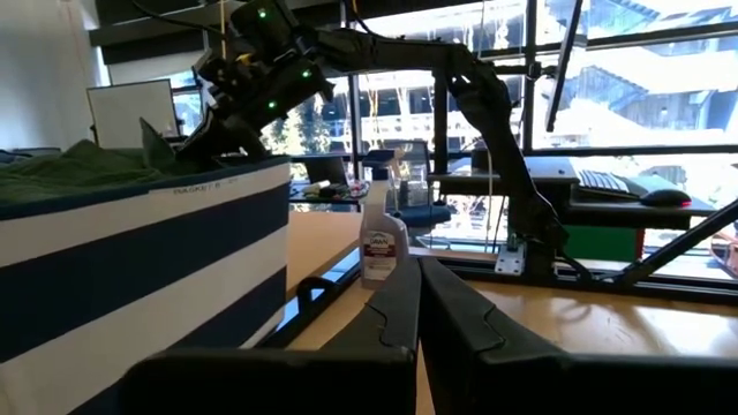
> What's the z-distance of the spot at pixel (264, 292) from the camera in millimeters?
521 mm from the camera.
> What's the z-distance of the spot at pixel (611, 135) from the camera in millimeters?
2981 mm from the camera.
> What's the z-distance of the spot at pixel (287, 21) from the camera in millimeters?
472 mm from the camera.
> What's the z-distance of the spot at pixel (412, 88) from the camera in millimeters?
3313 mm from the camera.
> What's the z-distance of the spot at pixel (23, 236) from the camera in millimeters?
235 mm from the camera.
